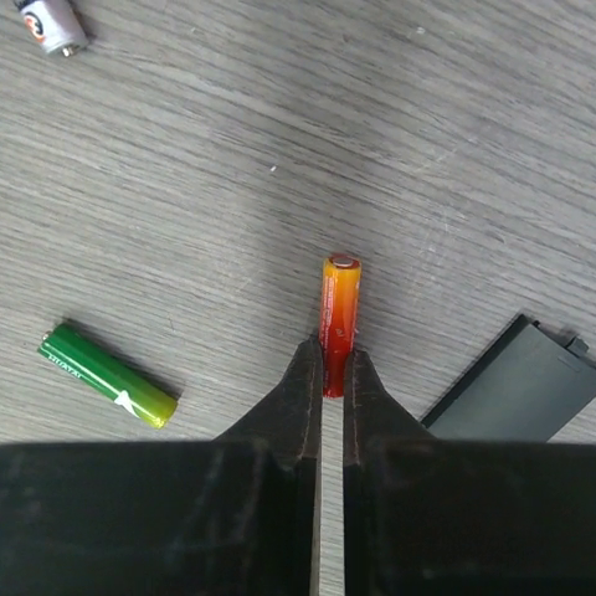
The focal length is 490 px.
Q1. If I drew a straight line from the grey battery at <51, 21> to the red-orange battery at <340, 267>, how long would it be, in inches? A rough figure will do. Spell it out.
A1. three inches

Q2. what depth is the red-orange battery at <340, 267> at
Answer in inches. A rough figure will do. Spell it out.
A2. five inches

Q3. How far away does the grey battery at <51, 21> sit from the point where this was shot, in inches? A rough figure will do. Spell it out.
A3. four inches

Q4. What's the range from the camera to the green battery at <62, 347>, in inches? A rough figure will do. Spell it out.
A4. five inches

